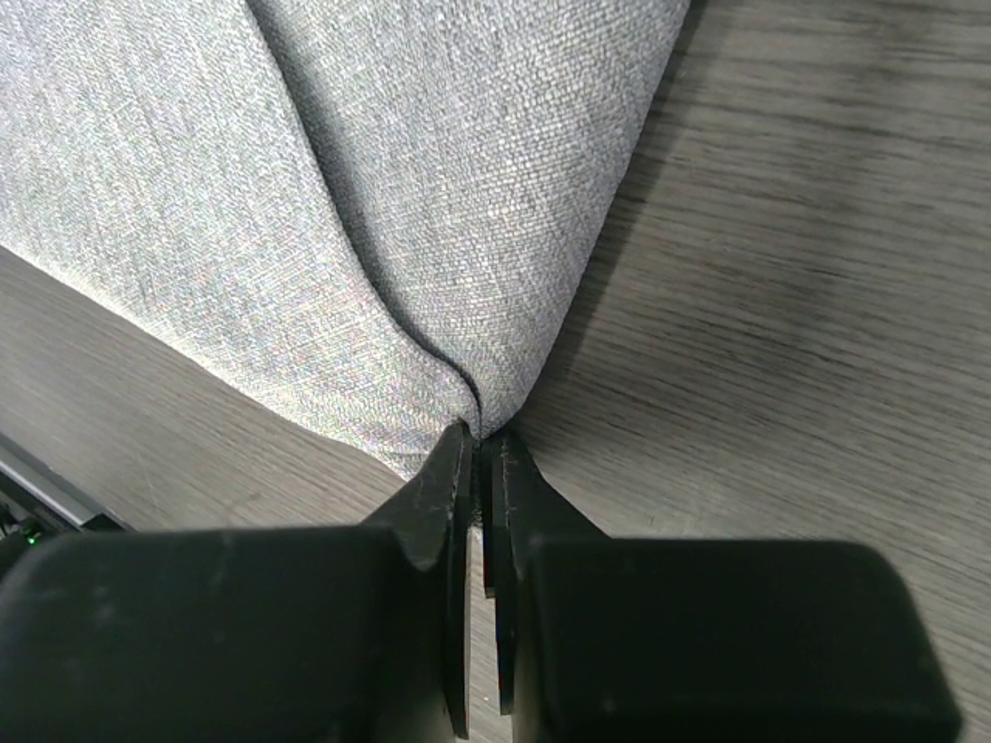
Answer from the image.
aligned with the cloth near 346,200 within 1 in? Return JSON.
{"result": false}
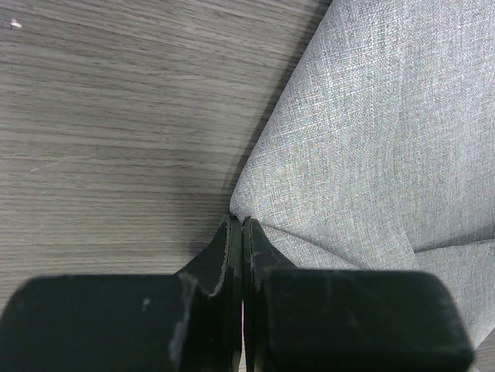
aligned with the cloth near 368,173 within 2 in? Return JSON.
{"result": false}
